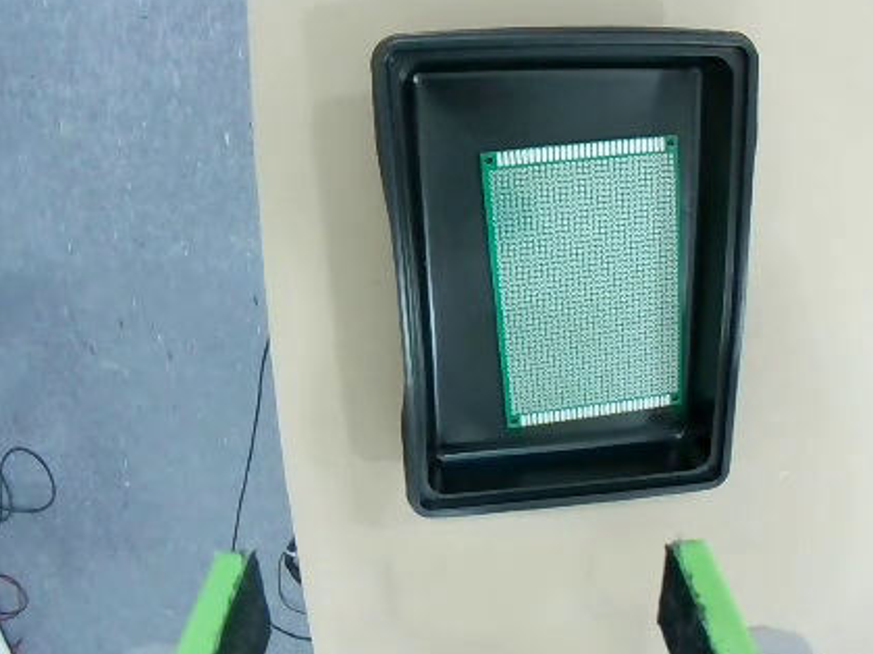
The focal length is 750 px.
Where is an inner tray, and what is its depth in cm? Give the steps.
Pixel: (460, 94)
Endpoints: (397, 277), (746, 252)
Size in pixels = √((746 - 397)² + (277 - 252)²) = 350 px
Real size ≈ 13.3 cm
Depth = focal length · real size / size in pixels = 750 · 13.3 / 350 = 28.5 cm
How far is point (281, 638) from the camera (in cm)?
144.9
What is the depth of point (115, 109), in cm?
106.0
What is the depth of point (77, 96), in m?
1.045
